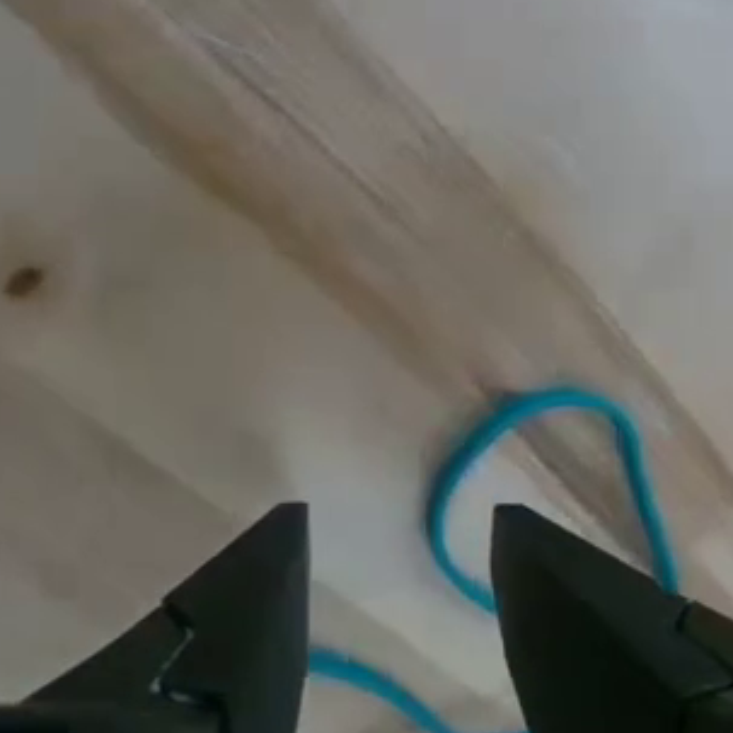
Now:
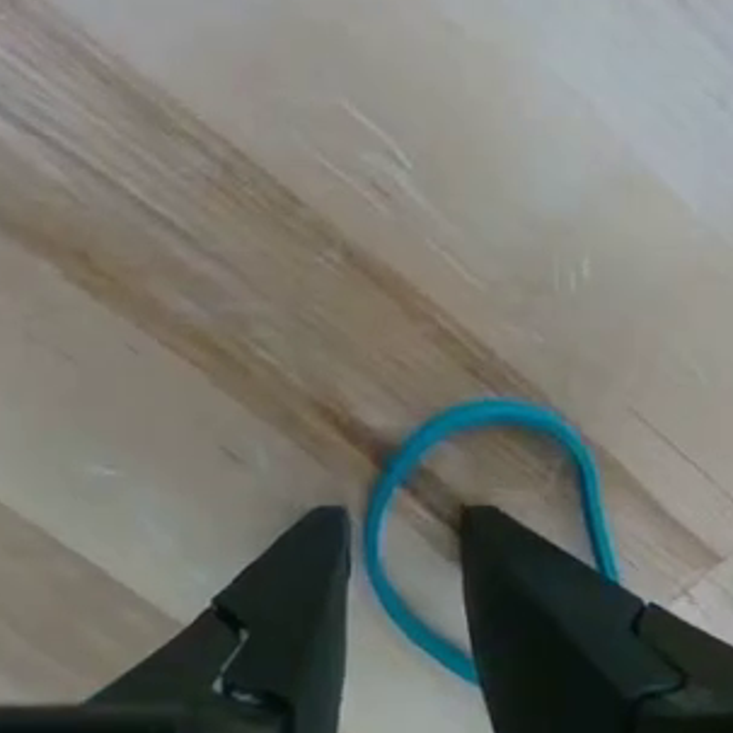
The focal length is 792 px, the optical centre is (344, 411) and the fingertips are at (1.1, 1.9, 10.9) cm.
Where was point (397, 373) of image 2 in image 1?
[539, 341]
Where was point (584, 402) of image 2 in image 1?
[679, 373]
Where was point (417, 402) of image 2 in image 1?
[549, 367]
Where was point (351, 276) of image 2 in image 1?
[518, 252]
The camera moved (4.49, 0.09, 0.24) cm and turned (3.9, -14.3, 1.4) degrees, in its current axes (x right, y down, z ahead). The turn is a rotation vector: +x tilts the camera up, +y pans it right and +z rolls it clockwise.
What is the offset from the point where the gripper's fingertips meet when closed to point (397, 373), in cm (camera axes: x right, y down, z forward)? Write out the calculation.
Match in image 1: (539, 341)
Lens distortion: small
Corrected for the turn = (539, 341) rotated by (-3.9, 14.3, -1.4) degrees = (765, 383)
Disparity in x = 765 − 397 = 368 px
Pixels from centre = 765 − 344 = 421 px
Depth = (focal length × move right − pixels from centre × move ahead) / disparity = (792 × 4.49 − 421 × 0.24) / 368 = (3556.08 − 101.04) / 368 = 3455.04 / 368 = 9.4 cm
Right of the camera = (x − centre x) × depth / focal length = (397 − 344) × 9.4 / 792 = 0.6 cm
Down from the camera = (y − centre y) × depth / focal length = (373 − 411) × 9.4 / 792 = -0.5 cm
From the fingertips = (right, down, depth) − fingertips = (0.6, -0.5, 9.4) − (1.1, 1.9, 10.9) = (-0.5, -2.4, -1.5) cm
If I closed now, would that point be between the fingertips? no
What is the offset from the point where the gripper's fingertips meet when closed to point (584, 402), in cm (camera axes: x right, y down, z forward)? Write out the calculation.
Match in image 1: (679, 373)
Lens distortion: small
Corrected for the turn = (679, 373) rotated by (-3.9, 14.3, -1.4) degrees = (944, 413)
Disparity in x = 944 − 584 = 360 px
Pixels from centre = 944 − 344 = 600 px
Depth = (focal length × move right − pixels from centre × move ahead) / disparity = (792 × 4.49 − 600 × 0.24) / 360 = (3556.08 − 144) / 360 = 3412.08 / 360 = 9.5 cm
Right of the camera = (x − centre x) × depth / focal length = (584 − 344) × 9.5 / 792 = 2.9 cm
Down from the camera = (y − centre y) × depth / focal length = (402 − 411) × 9.5 / 792 = -0.1 cm
From the fingertips = (right, down, depth) − fingertips = (2.9, -0.1, 9.5) − (1.1, 1.9, 10.9) = (1.8, -2.0, -1.4) cm
If I closed now, would that point be between the fingertips? no
